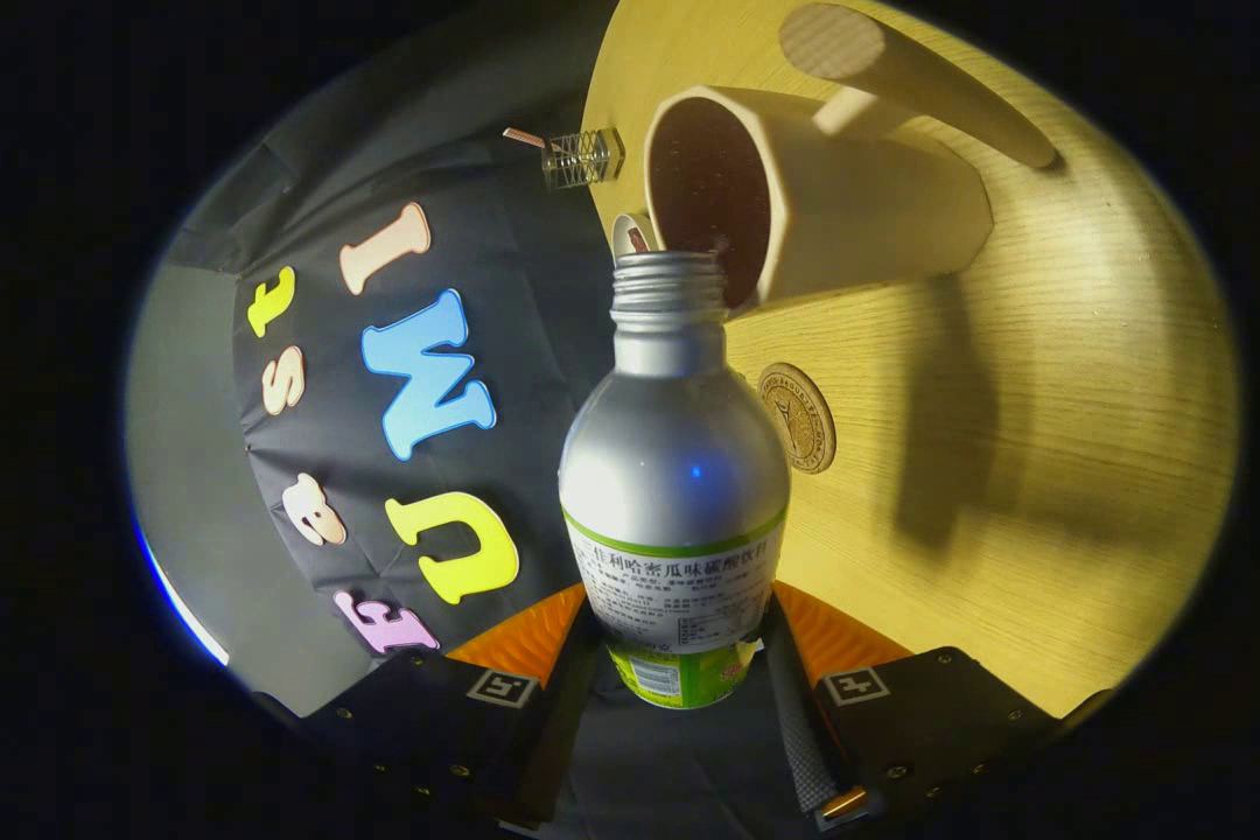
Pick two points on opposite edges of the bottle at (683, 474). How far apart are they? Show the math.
Actual size ≈ 5.6 cm
Edges: (562, 505), (783, 450)
Size in pixels = √((783 - 562)² + (505 - 450)²) = 228 px
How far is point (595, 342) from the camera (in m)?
0.735
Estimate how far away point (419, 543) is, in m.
0.713
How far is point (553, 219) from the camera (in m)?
0.674
